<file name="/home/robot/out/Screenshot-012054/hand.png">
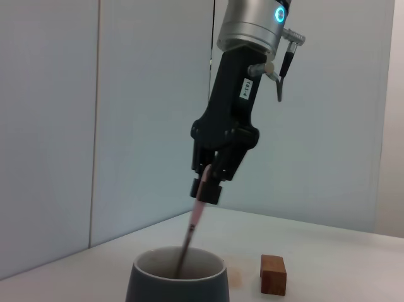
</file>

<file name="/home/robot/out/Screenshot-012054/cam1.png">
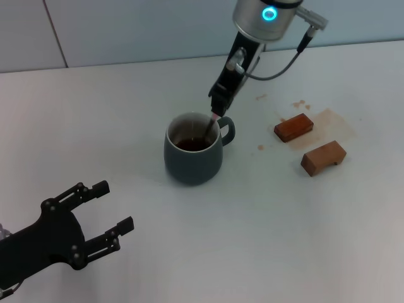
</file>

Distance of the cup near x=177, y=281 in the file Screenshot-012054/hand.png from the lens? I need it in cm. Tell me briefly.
I'd estimate 28.9 centimeters.
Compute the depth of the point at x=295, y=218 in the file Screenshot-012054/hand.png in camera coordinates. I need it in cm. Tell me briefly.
Estimated at 89.4 centimeters.
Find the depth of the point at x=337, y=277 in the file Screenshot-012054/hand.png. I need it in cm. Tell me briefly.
Around 55.2 centimeters.
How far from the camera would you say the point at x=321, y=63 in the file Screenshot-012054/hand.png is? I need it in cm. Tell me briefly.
Its depth is about 86.5 centimeters.
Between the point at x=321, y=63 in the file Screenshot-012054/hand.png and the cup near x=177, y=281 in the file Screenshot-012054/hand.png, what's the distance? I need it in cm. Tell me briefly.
About 71.1 centimeters, straight-line.
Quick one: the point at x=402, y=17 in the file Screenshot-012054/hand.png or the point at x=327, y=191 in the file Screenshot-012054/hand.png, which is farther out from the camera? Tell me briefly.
The point at x=402, y=17 in the file Screenshot-012054/hand.png lies farther out.
